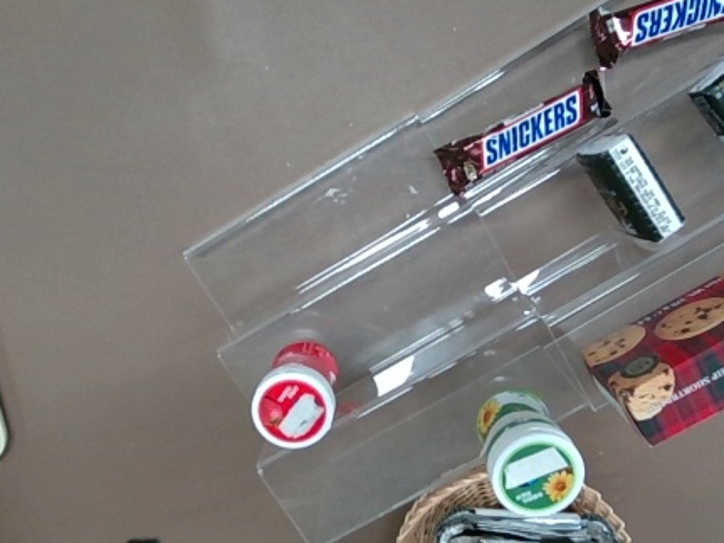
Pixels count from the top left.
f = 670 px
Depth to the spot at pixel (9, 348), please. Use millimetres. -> I'd say 595 millimetres.
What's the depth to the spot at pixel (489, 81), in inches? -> Maybe 21.3 inches.
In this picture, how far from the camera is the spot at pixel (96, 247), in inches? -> It's roughly 22.6 inches from the lens.
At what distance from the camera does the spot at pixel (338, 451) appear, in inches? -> Roughly 20.1 inches.
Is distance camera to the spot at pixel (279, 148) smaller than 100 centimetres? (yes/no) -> yes
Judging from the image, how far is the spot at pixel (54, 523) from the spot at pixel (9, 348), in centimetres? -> About 17.1 centimetres, straight-line.
